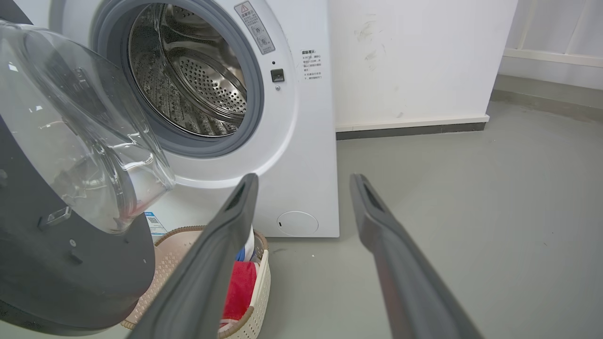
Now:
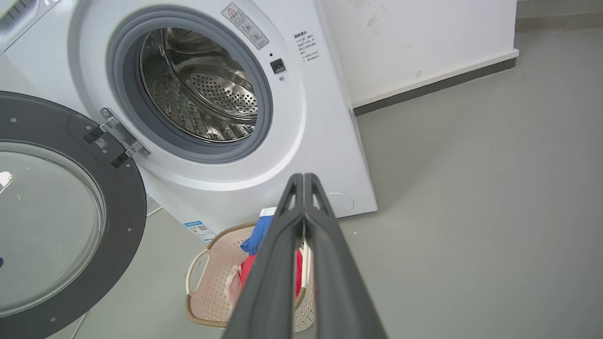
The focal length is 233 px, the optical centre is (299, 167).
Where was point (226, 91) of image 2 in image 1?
[213, 83]
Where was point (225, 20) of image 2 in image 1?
[236, 15]
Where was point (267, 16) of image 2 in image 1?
[280, 24]
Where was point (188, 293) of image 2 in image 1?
hidden
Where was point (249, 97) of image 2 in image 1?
[236, 95]
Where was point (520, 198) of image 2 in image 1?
[469, 251]
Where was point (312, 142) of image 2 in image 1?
[293, 158]
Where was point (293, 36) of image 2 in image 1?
[300, 52]
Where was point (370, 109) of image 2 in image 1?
[349, 137]
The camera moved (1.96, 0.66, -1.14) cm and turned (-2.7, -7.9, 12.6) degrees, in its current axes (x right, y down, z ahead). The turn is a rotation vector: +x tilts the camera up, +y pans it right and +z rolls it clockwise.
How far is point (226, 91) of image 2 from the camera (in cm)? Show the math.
Same point in image 1: (213, 83)
Lens distortion: small
Corrected for the turn = (213, 83) rotated by (2.7, 7.9, -12.6) degrees = (230, 91)
Disparity in x = 230 − 226 = 4 px, too small to triangulate
Depth by eye ≈ 86.0 cm
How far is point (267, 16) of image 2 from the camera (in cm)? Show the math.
Same point in image 1: (280, 24)
Lens distortion: small
Corrected for the turn = (280, 24) rotated by (2.7, 7.9, -12.6) degrees = (279, 14)
Disparity in x = 279 − 267 = 12 px
Pixels from centre = 279 − 299 = -20 px
Depth = (focal length × move right − pixels from centre × move ahead) ÷ disparity = (233 × 1.96 − (-20) × (-1.14)) ÷ 12 = (456.68 − 22.8) ÷ 12 = 433.88 ÷ 12 = 36.2 cm
